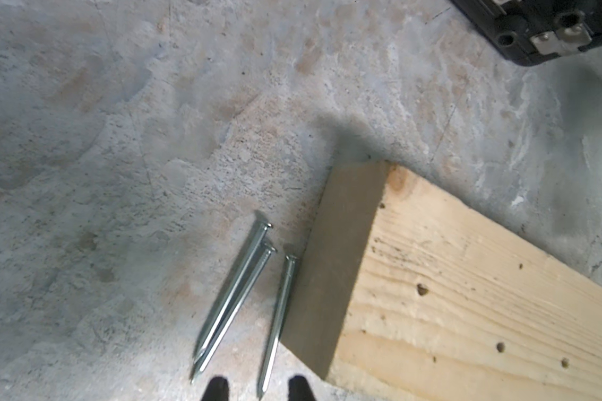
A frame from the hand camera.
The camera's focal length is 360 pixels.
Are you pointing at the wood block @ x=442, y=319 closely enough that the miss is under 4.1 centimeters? no
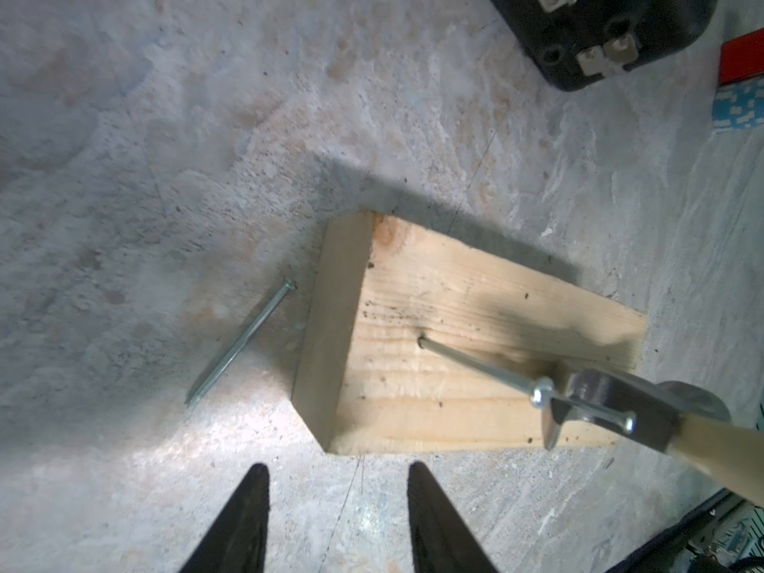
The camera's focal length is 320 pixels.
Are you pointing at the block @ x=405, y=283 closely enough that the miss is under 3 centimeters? no
